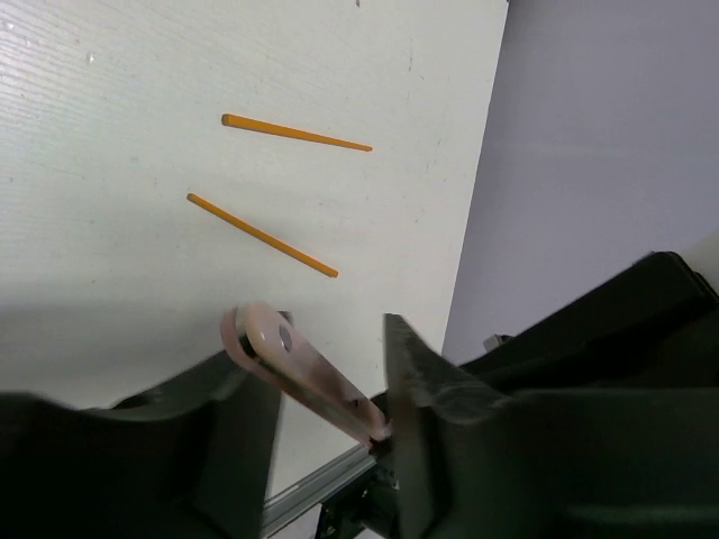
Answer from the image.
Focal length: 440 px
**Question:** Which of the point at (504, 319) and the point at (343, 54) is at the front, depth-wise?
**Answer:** the point at (343, 54)

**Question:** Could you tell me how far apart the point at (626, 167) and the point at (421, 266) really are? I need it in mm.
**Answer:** approximately 357 millimetres

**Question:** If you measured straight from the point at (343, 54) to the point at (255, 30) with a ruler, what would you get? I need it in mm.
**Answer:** approximately 103 millimetres

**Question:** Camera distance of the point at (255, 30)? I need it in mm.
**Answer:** approximately 306 millimetres

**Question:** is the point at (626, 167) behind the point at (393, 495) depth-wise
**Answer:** yes

